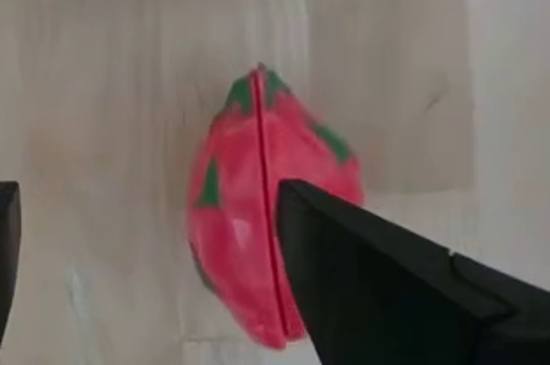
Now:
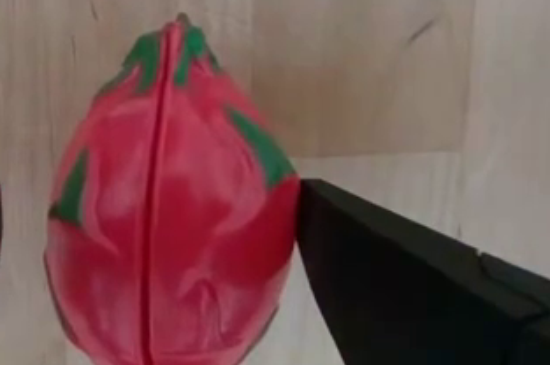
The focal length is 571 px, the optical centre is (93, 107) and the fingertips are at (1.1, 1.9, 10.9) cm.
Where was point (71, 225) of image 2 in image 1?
[212, 209]
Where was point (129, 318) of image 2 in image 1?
[262, 275]
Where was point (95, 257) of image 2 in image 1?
[232, 230]
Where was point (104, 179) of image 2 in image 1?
[231, 175]
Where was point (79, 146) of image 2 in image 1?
[209, 155]
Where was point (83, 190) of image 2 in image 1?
[218, 183]
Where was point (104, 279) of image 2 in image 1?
[239, 247]
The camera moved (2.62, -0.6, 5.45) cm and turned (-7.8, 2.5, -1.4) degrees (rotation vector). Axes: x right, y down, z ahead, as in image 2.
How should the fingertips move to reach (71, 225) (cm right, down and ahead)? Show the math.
Same point in image 1: (212, 209)
Lens distortion: small
Without the rotation = (212, 209) rotated by (7.8, -2.5, 1.4) degrees = (183, 132)
Parallax in x = 183 - 71 = 112 px
Pixels from centre = 183 - 93 = 90 px
Depth = (focal length * move right - pixels from centre * move ahead) / parallax = (571 * 2.62 - 90 * 5.45) / 112 = (1496.02 - 490.5) / 112 = 1005.52 / 112 = 9.0 cm
Right of the camera = (x - centre x) * depth / focal length = (71 - 93) * 9.0 / 571 = -0.3 cm
Down from the camera = (y - centre y) * depth / focal length = (225 - 107) * 9.0 / 571 = 1.9 cm
From the fingertips = (right, down, depth) - fingertips = (-0.3, 1.9, 9.0) - (1.1, 1.9, 10.9) = (-1.4, 0.0, -1.9) cm
Is that point where the fingertips would close? yes
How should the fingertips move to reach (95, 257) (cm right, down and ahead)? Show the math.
Same point in image 1: (232, 230)
Lens distortion: small
Without the rotation = (232, 230) rotated by (7.8, -2.5, 1.4) degrees = (201, 153)
Parallax in x = 201 - 95 = 106 px
Pixels from centre = 201 - 93 = 108 px
Depth = (focal length * move right - pixels from centre * move ahead) / parallax = (571 * 2.62 - 108 * 5.45) / 106 = (1496.02 - 588.6) / 106 = 907.42 / 106 = 8.6 cm
Right of the camera = (x - centre x) * depth / focal length = (95 - 93) * 8.6 / 571 = 0.0 cm
Down from the camera = (y - centre y) * depth / focal length = (257 - 107) * 8.6 / 571 = 2.3 cm
From the fingertips = (right, down, depth) - fingertips = (0.0, 2.3, 8.6) - (1.1, 1.9, 10.9) = (-1.1, 0.4, -2.3) cm
Is that point where the fingertips would close? yes
